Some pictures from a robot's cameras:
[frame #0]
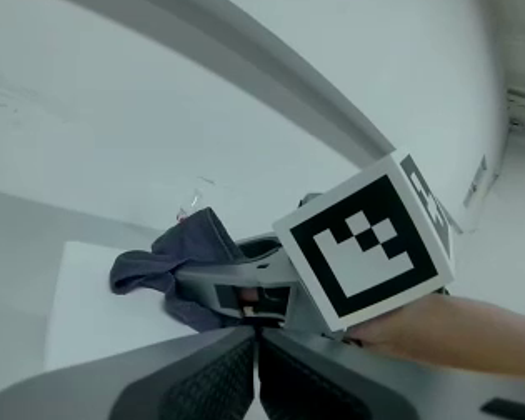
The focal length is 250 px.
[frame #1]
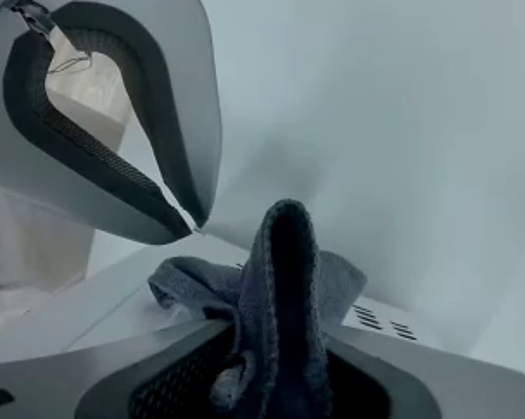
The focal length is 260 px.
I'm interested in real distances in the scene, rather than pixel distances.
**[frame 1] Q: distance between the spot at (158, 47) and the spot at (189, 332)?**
About 9.9 cm.

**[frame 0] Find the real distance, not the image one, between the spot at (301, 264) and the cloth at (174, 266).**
About 12.3 cm.

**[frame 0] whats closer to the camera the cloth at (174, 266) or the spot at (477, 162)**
The cloth at (174, 266).

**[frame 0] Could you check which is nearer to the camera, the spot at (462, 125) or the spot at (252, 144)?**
The spot at (252, 144).

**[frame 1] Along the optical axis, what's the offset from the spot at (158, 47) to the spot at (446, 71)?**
About 17.7 cm.

